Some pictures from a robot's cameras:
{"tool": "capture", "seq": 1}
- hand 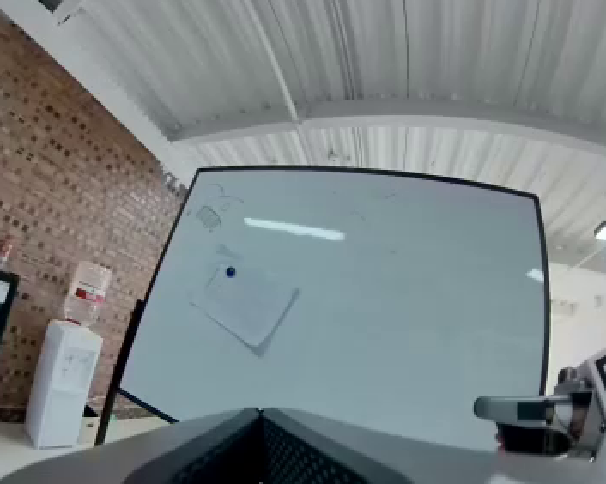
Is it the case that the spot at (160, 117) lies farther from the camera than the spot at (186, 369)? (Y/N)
Y.
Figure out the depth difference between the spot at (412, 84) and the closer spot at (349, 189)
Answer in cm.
68.2 centimeters.
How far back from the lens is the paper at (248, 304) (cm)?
69.6 centimeters.
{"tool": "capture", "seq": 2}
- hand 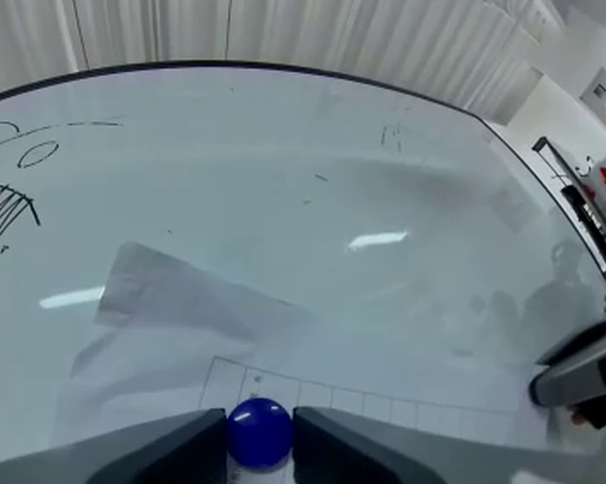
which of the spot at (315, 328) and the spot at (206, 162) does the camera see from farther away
The spot at (206, 162).
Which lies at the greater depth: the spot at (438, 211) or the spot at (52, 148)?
The spot at (438, 211).
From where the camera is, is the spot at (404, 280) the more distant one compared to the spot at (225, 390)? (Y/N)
Y.
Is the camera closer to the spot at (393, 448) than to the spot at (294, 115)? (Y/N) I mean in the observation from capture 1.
Y.
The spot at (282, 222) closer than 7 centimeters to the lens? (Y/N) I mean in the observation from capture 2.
N.
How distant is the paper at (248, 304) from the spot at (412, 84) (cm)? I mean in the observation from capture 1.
159.7 centimeters.
